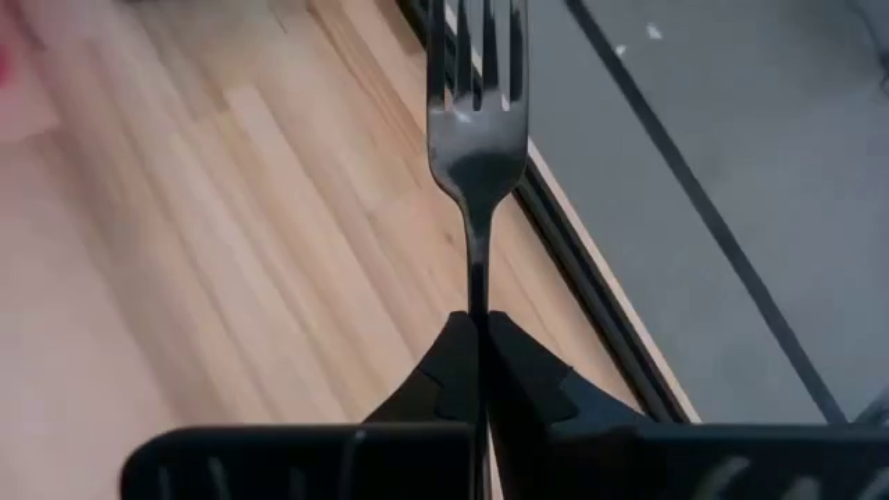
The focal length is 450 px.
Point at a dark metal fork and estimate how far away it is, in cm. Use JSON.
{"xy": [477, 134], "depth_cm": 10.5}
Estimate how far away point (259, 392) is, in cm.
28.2
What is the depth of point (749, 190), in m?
1.518
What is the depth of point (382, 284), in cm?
31.5
